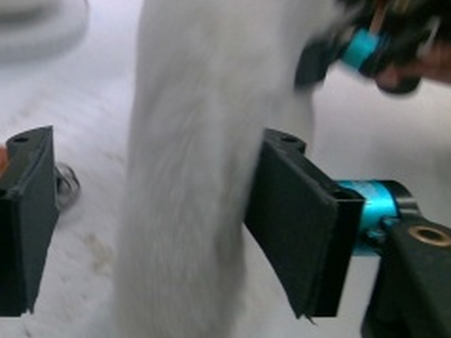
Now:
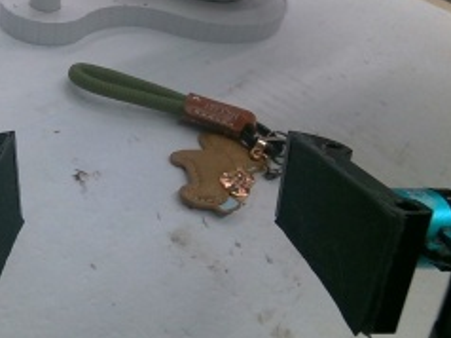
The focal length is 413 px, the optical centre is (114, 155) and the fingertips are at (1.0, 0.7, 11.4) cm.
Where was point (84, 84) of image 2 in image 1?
out of view
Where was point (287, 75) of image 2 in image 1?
[85, 90]
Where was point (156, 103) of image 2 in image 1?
out of view
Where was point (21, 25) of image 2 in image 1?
out of view
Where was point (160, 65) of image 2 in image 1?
out of view
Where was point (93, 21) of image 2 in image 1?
out of view
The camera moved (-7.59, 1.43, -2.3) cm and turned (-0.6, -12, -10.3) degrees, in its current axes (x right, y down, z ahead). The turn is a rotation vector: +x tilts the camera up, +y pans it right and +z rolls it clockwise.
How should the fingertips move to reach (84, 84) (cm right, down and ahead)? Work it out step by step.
Same point in image 1: out of view, so can't triangulate
Estimated depth ≈ 22.0 cm
Right of the camera = (x − centre x) × depth / focal length = (84 − 114) × 22.0 / 413 = -1.6 cm
Down from the camera = (y − centre y) × depth / focal length = (84 − 155) × 22.0 / 413 = -3.8 cm
Offset = (right, down, depth) − fingertips = (-1.6, -3.8, 22.0) − (1.0, 0.7, 11.4) = (-2.6, -4.5, 10.6) cm
Between the fingers? no
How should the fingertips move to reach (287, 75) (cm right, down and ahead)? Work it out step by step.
Same point in image 1: (85, 90)
Lens distortion: small
Corrected for the turn = (85, 90) rotated by (0.6, 12, 10.3) degrees = (184, 89)
Shift in x = 184 − 287 = -103 px
Pixels from centre = 184 − 114 = 70 px
Depth = (focal length × move right − pixels from centre × move ahead) / shift = (413 × (-7.59) − 70 × (-2.3)) / (-103) = (-3134.67 − (-161)) / (-103) = -2973.67 / (-103) = 28.9 cm
Right of the camera = (x − centre x) × depth / focal length = (287 − 114) × 28.9 / 413 = 12.1 cm
Down from the camera = (y − centre y) × depth / focal length = (75 − 155) × 28.9 / 413 = -5.6 cm
Offset = (right, down, depth) − fingertips = (12.1, -5.6, 28.9) − (1.0, 0.7, 11.4) = (11.1, -6.3, 17.5) cm
Between the fingers? no
